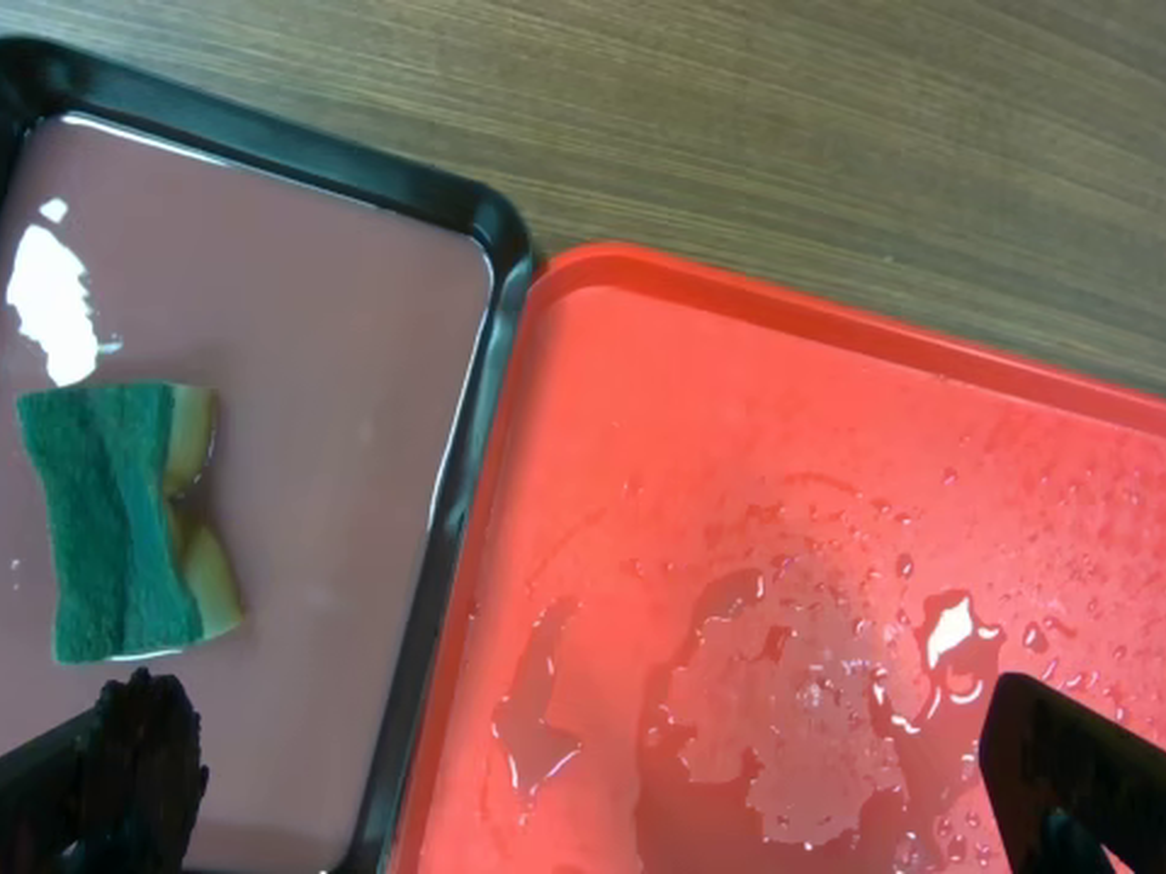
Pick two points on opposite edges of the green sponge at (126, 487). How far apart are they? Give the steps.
True span ≈ 8.8 cm
Edges: (113, 386), (148, 653)
Span in pixels = sqrt((148 - 113)^2 + (653 - 386)^2) = 269 px
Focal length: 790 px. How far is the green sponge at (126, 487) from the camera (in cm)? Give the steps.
Depth = focal length * true span / span in pixels = 790 * 8.8 / 269 = 25.8 cm
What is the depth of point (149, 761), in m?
0.08
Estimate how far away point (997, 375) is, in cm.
36.2
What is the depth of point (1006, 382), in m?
0.36
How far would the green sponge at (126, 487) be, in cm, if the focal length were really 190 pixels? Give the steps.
Depth = focal length * true span / span in pixels = 190 * 8.8 / 269 = 6.2 cm
